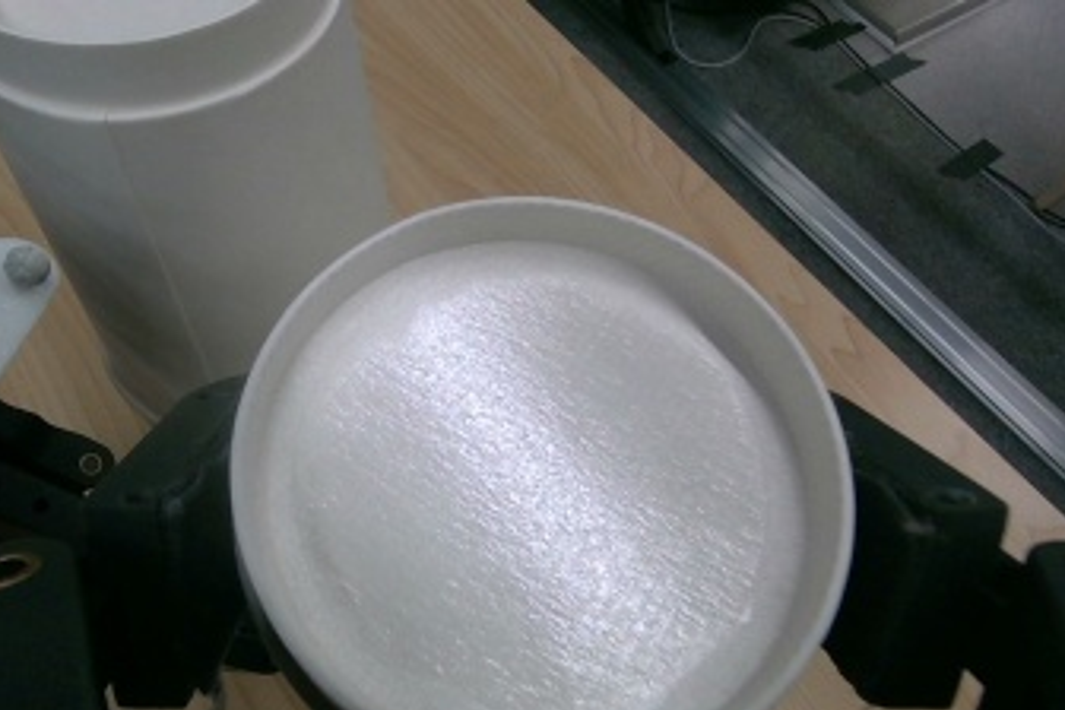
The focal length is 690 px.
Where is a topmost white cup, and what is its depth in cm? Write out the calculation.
Location: (540, 492)
Edge pixels: (232, 478), (851, 478)
Size in the image = 851 - 232 = 619 px
Physical size ≈ 6.5 cm
Distance from the camera = focal length × physical size / size in the image = 690 × 6.5 / 619 = 7.2 cm
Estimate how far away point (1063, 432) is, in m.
1.064
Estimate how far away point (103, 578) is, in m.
0.068
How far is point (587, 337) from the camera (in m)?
0.081
